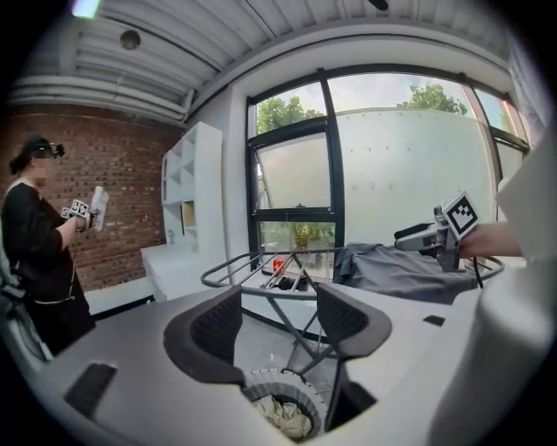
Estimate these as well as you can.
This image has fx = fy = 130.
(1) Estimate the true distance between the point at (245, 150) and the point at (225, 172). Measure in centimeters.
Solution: 41
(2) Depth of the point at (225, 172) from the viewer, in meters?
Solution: 1.15
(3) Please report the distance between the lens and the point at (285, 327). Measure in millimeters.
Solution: 1020
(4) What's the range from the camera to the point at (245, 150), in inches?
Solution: 53
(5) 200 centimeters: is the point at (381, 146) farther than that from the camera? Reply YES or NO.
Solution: NO.
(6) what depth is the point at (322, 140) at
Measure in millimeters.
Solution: 1098
